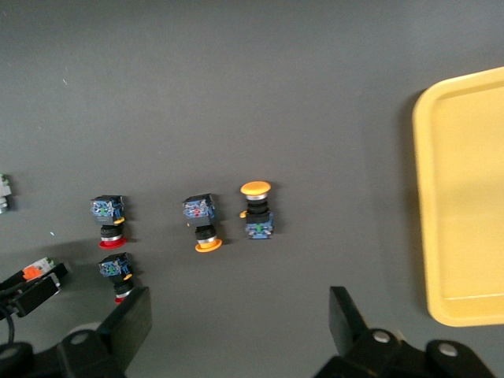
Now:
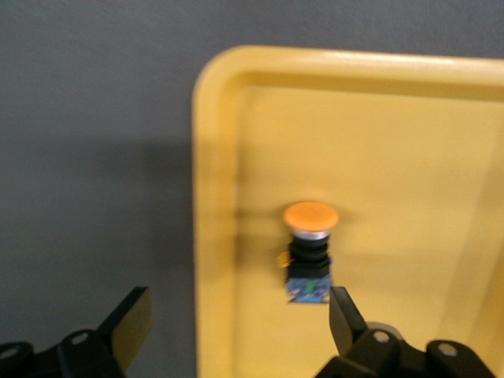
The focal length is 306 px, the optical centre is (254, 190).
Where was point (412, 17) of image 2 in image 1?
out of view
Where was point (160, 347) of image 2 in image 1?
[387, 287]
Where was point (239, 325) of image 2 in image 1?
[444, 256]
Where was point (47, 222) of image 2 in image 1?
[306, 217]
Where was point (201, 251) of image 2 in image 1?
[425, 206]
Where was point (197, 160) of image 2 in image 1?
[418, 151]
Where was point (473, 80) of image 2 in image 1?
out of view
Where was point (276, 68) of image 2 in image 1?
[460, 87]
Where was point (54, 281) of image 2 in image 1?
[311, 256]
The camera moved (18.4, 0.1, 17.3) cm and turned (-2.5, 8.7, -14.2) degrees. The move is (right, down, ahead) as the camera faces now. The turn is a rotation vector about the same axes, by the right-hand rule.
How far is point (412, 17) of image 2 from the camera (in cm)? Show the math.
In image 1: out of view, so can't triangulate
Depth by eye ≈ 19.5 cm
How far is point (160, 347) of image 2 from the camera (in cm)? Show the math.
In image 1: (387, 287)
Lens distortion: small
Corrected for the turn = (387, 287) rotated by (2.5, -8.7, 14.2) degrees = (310, 291)
Shift in x = 310 - 160 = 150 px
Pixels from centre = 310 - 254 = 56 px
Depth = (focal length × move right - pixels from centre × move ahead) / shift = (306 × 18.4 - 56 × 17.3) / 150 = (5630.4 - 968.8) / 150 = 4661.6 / 150 = 31.1 cm
